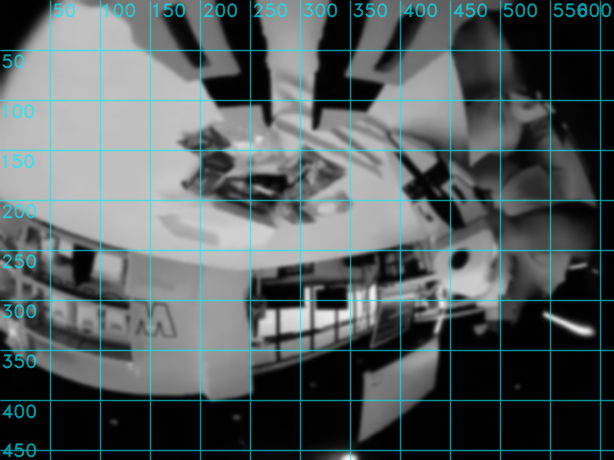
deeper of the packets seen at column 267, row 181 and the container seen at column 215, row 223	The container.
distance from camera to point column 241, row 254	28 inches.
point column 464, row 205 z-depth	6 inches.
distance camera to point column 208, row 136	6 inches.
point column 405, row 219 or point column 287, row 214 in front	Point column 287, row 214.
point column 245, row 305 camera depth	100 inches.
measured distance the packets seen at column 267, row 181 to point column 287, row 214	3 inches.
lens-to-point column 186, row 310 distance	85 inches.
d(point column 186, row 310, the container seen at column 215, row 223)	97 inches.
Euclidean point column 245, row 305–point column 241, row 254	85 inches.
